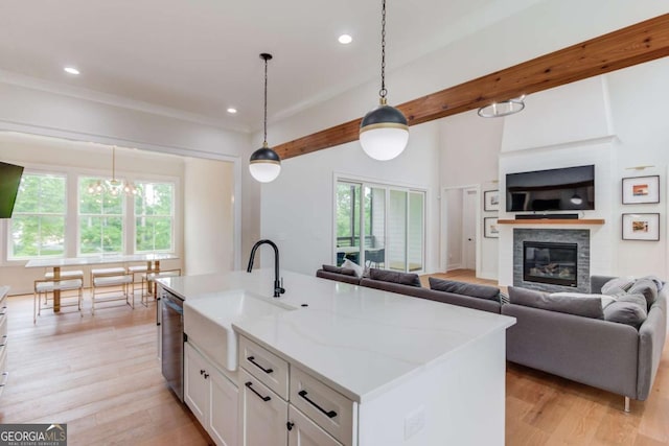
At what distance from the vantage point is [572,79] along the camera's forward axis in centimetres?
220

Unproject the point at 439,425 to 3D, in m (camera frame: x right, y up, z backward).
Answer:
(0.41, -0.79, -1.26)

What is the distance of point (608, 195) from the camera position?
5465 mm

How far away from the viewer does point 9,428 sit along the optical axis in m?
2.15

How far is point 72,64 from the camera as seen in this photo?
3.21 metres

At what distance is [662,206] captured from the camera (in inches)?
198

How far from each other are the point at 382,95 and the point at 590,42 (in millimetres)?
1376

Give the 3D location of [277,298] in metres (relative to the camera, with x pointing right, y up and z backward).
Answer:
(-0.38, -0.51, -2.18)

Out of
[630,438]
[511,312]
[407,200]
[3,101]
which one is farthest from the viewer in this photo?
[407,200]

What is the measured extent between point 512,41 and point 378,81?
1.33m

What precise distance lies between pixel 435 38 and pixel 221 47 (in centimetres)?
189

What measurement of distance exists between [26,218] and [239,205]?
14.9 ft

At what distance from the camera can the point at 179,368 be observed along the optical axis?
2.34 metres

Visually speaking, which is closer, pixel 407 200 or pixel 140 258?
pixel 140 258

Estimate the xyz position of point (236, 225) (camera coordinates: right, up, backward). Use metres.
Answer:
(-1.58, -0.03, -5.26)

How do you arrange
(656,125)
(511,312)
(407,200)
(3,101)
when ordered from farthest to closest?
(407,200) → (656,125) → (3,101) → (511,312)

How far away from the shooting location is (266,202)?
508cm

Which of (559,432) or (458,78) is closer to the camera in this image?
(559,432)

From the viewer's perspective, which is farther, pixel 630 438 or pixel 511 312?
pixel 511 312

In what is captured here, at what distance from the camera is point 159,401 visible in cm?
251

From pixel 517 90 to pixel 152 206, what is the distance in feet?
25.5

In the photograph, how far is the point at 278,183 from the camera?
5250 millimetres

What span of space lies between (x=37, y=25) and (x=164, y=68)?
0.97m
